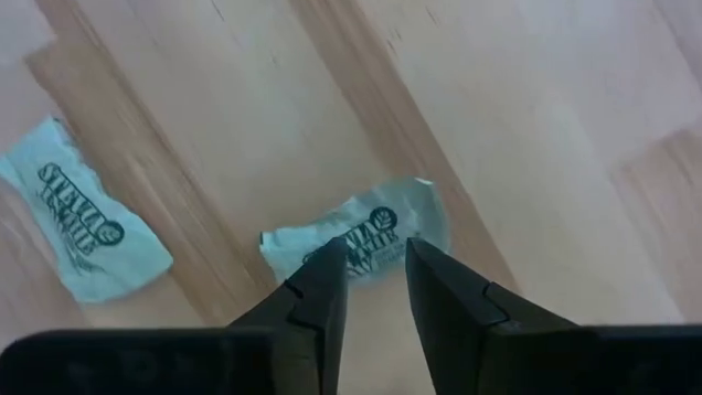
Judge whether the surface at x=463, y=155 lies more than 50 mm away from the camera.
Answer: Yes
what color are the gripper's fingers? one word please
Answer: black
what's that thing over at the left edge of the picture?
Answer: it's a small pale sachet with dark printing on it.
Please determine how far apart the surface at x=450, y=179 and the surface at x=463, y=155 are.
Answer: About 9 mm, straight-line.
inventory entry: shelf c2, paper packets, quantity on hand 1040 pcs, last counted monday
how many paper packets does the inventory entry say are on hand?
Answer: 1040 pcs
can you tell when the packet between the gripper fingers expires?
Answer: no, i can't tell its expiry date from the photo.
